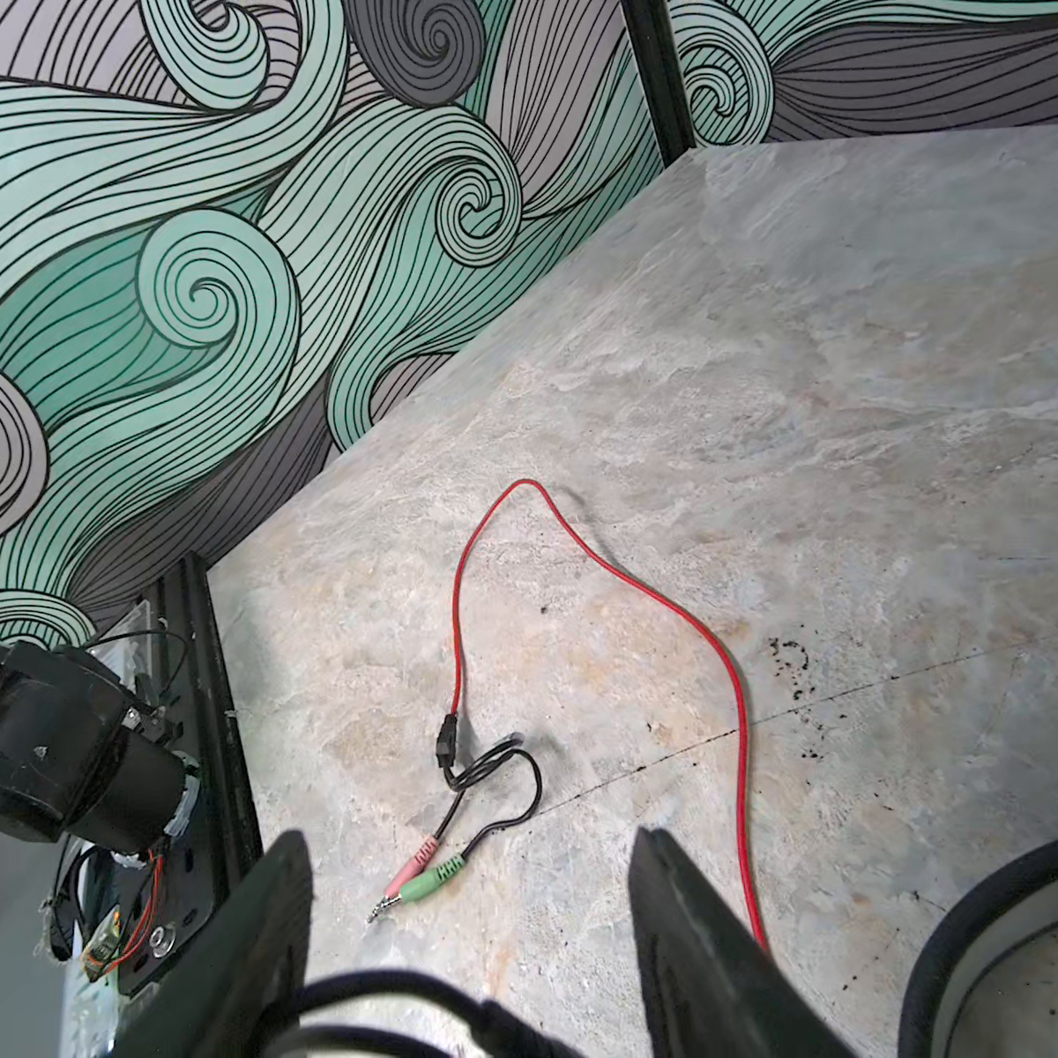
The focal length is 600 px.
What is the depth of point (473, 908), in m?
0.282
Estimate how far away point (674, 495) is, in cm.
38.1
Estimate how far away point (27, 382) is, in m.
0.548
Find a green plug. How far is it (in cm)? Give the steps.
Location: (429, 879)
Edges: (401, 900), (463, 859)
Apparent size = sqrt((463 - 401)^2 + (900 - 859)^2) = 74 px
Real size: about 3.6 cm
Depth = focal length * real size / apparent size = 600 * 3.6 / 74 = 29.2 cm
